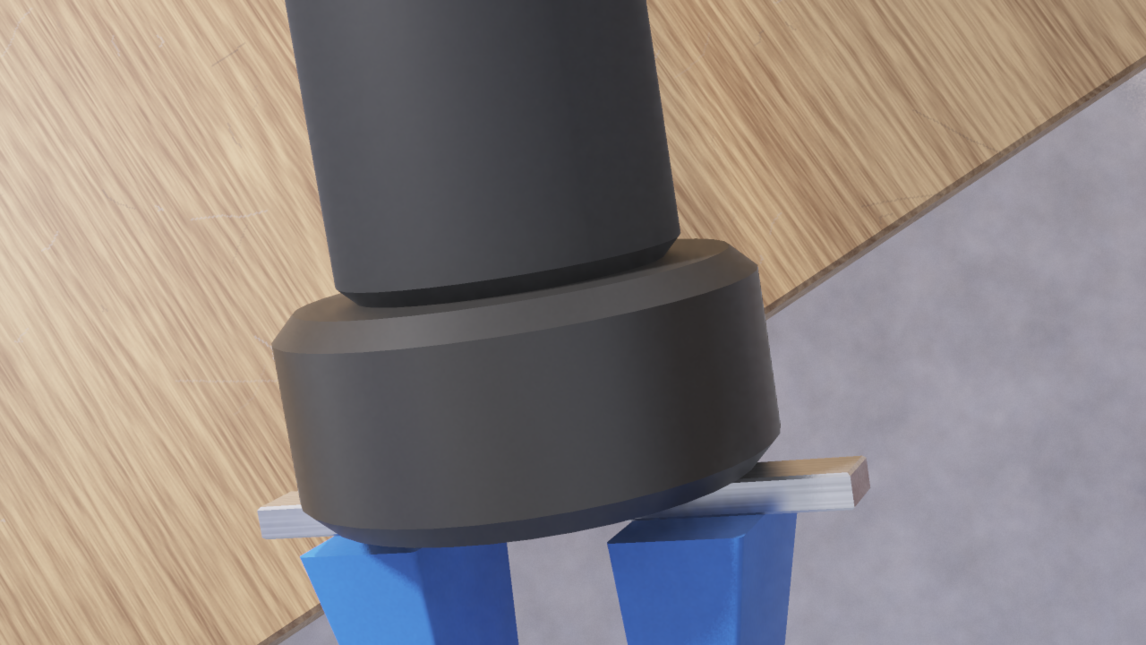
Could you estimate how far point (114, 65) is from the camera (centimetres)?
60.6 cm

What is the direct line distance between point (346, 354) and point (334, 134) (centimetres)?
3.5 cm

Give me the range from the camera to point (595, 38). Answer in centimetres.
26.3 cm

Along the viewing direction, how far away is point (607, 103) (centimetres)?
26.4 cm

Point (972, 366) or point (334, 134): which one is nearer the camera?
point (334, 134)

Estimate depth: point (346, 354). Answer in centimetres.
25.8 cm

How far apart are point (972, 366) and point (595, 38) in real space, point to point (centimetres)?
110.1 cm

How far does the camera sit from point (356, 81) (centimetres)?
26.2 cm

